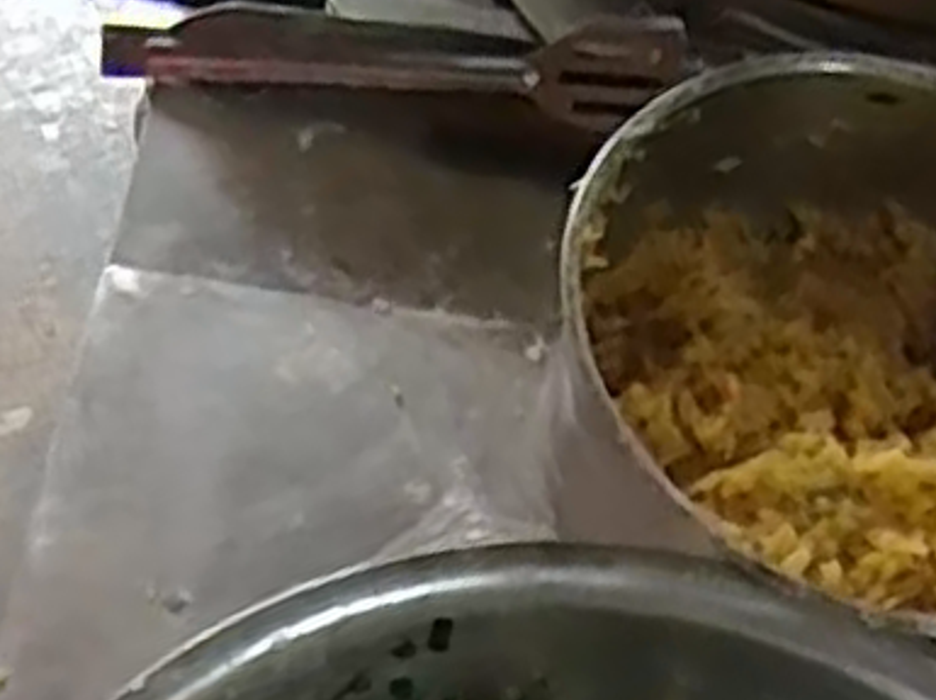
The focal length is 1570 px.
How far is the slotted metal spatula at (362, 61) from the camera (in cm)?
67.3
